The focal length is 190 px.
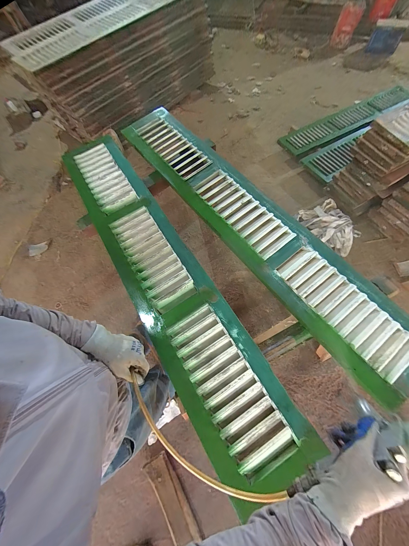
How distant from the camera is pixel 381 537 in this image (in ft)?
2.916

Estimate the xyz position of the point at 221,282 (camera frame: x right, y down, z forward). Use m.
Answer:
(0.129, 0.074, 1.465)

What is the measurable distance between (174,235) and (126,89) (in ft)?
6.277

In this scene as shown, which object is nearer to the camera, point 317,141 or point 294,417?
point 294,417

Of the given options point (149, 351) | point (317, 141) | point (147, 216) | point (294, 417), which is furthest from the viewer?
point (317, 141)

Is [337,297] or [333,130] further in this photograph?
[333,130]

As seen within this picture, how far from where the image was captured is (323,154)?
167.4cm

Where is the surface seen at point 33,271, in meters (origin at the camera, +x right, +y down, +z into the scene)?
(-1.474, -0.015, 1.633)

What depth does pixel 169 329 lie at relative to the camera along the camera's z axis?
2.117 feet

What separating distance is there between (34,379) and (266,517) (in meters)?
0.369

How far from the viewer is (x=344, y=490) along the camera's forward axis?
0.253 meters

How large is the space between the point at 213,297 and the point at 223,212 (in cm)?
38.8

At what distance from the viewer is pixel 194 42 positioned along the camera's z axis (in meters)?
1.859

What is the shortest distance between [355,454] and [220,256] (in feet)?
4.443

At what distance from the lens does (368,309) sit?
644 millimetres

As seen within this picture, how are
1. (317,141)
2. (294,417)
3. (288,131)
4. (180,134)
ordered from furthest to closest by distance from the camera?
(288,131) > (317,141) > (180,134) > (294,417)

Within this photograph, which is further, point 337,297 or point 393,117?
point 393,117

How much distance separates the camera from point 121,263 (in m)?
0.776

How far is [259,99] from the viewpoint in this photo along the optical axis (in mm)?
2120

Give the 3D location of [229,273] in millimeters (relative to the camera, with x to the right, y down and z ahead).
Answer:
(196, 1, 1497)

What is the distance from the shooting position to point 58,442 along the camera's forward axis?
0.646 feet

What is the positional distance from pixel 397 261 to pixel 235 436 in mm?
1716

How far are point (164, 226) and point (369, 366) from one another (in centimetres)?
87.8
